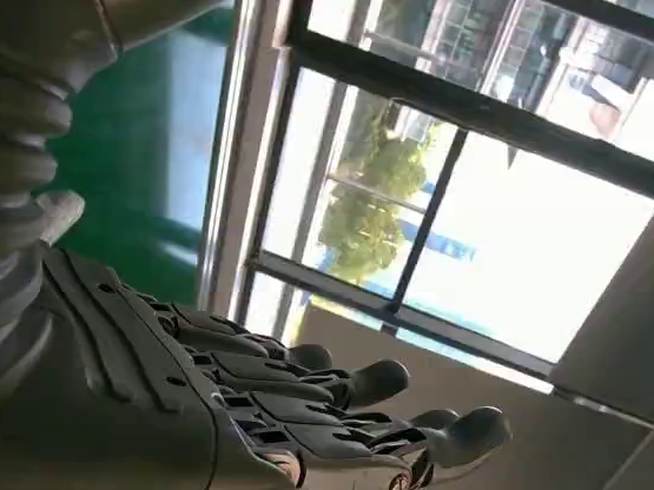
Question: which is nearer, the point at (586, 192) or the point at (398, 249)
A) the point at (586, 192)
B) the point at (398, 249)
Answer: A) the point at (586, 192)

Question: please estimate depth for the point at (516, 190)
A) 3.0 metres
B) 6.0 metres
C) 12.0 metres
Answer: A) 3.0 metres

Question: Depth reading at the point at (261, 161)?
A) 5.9 metres
B) 3.1 metres
C) 1.6 metres
Answer: B) 3.1 metres

Question: Along the viewing direction, how far away is the point at (574, 386)?
A) 2.0 metres
B) 3.2 metres
C) 0.8 metres
D) 1.3 metres
Answer: B) 3.2 metres

Question: Please estimate how far the point at (261, 161) lies from the point at (398, 249).
A) 1.1 metres
B) 0.6 metres
Answer: A) 1.1 metres

Question: What's the distance to the point at (336, 132) from the camera position?
A) 6.0 metres
B) 3.2 metres
Answer: B) 3.2 metres

